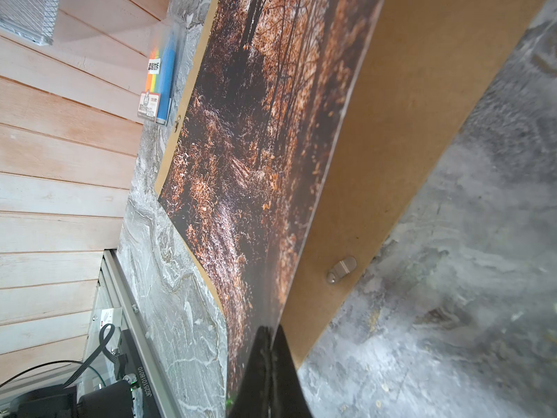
Input: depth from camera for pixel (405,288)
Report lengths in mm. Leave out the unit.
Output: 122
Input: depth from camera for pixel (256,43)
Report lengths in mm. Leave out the unit.
Output: 182
Input: depth from camera for pixel (486,142)
Report lengths in mm. Leave out the unit.
Output: 106
Input: depth from camera for pixel (444,271)
Report lengths in mm. Leave out the unit.
Output: 112
Input: depth from camera for pixel (304,276)
Report lengths in mm. Leave out the unit.
Output: 158
Input: depth from camera for pixel (542,284)
Report lengths in mm. Leave out the unit.
Output: 93
